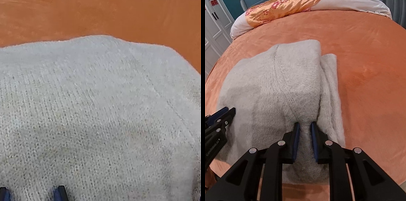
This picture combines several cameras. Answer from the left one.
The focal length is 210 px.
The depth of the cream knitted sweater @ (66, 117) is 5 in.
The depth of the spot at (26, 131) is 4 in.
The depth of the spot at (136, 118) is 5 in.
